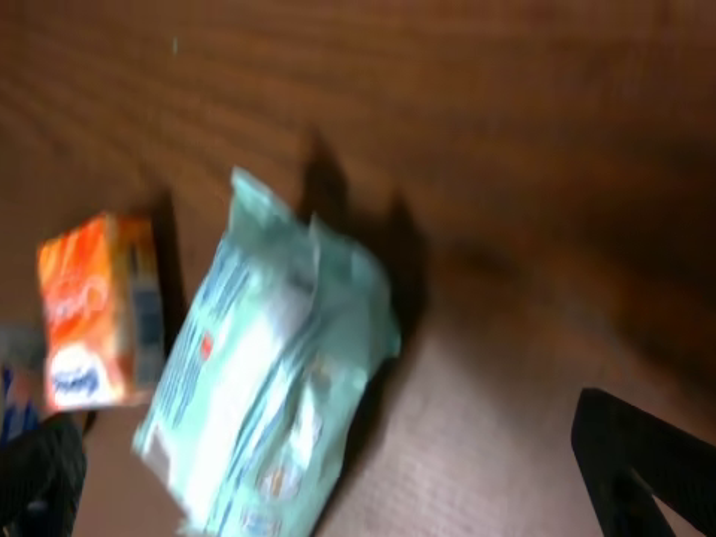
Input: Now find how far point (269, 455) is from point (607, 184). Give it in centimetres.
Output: 11 centimetres
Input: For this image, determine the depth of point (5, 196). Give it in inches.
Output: 11 inches
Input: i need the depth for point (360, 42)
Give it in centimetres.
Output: 16 centimetres
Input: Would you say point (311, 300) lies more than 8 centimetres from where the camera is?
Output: Yes
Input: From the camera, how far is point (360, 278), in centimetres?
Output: 13 centimetres
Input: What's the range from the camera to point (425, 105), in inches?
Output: 6 inches
